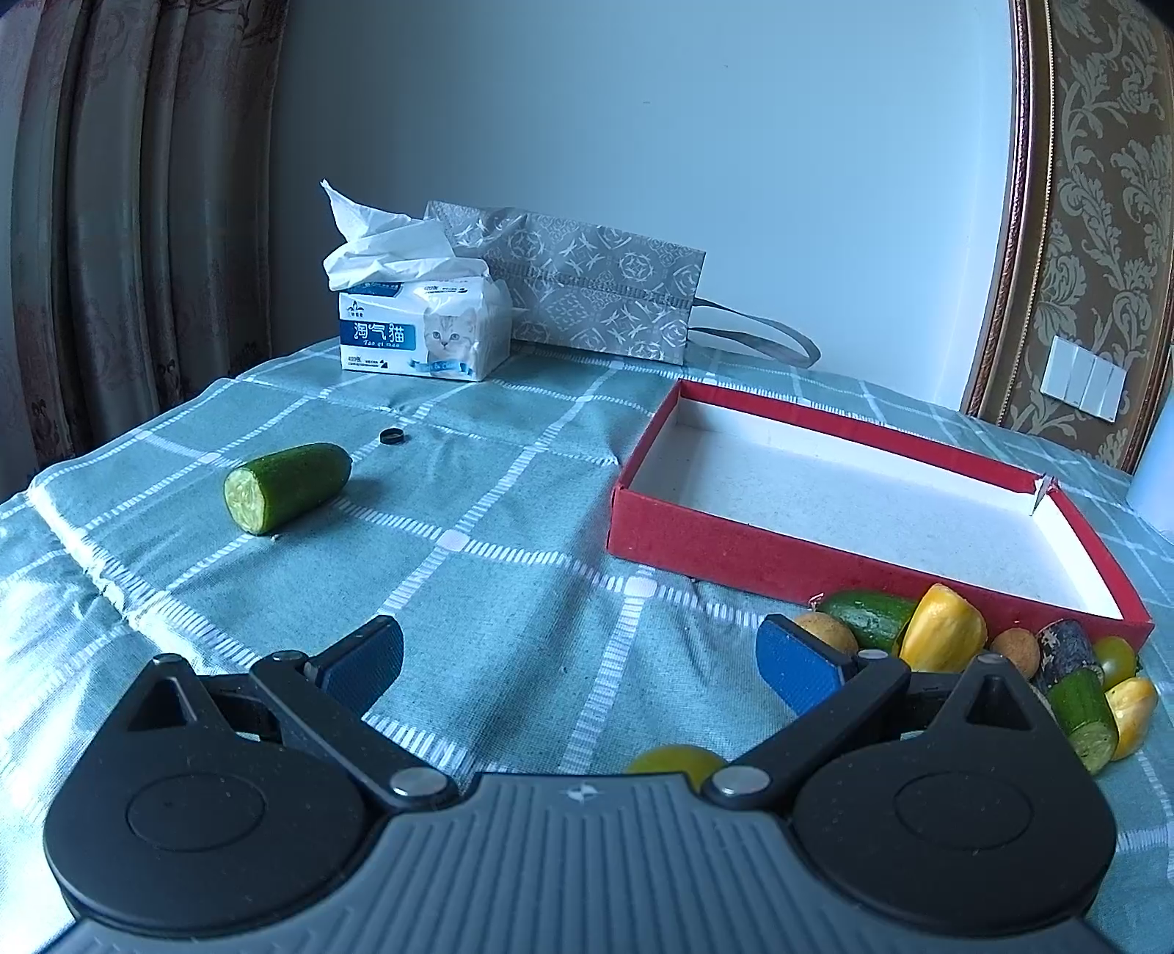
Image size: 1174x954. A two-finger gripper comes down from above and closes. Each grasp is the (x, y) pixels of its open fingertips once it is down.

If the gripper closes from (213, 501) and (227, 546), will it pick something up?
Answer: No

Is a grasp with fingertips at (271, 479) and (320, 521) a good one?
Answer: Yes

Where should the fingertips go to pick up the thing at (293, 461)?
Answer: [[222, 528], [371, 467]]

